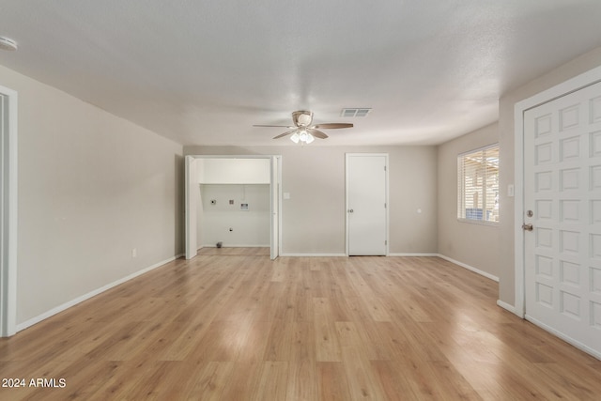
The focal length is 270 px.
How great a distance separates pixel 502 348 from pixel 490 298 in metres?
1.34

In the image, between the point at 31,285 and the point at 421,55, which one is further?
the point at 31,285

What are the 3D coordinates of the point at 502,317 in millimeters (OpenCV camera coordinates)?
(2091, 1213, 2807)

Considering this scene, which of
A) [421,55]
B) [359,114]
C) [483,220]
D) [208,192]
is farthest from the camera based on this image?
[208,192]

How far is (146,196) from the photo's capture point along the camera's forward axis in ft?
15.0

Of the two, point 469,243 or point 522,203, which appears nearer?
point 522,203

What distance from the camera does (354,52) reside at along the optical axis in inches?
84.0

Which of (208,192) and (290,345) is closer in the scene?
(290,345)

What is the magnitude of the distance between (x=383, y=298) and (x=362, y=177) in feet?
10.0

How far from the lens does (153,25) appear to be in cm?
181

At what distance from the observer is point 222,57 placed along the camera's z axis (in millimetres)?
2213

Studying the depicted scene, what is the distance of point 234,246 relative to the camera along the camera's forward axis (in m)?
7.15

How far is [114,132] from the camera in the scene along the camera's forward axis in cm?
381

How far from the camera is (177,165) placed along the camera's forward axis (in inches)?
223

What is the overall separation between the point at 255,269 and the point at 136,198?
226 cm

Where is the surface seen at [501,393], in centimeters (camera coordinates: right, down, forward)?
(126, 121, 170)

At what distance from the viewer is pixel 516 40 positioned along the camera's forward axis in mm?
2006

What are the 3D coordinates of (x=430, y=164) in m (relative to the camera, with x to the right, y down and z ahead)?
(2.81, -0.77, 5.86)

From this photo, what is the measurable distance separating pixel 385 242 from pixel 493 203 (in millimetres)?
2205

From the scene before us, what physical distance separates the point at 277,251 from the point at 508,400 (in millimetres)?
4450

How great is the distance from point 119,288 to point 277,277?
219 cm

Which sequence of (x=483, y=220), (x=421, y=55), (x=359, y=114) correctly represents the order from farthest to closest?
(x=483, y=220) → (x=359, y=114) → (x=421, y=55)

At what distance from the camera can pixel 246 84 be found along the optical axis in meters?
2.71
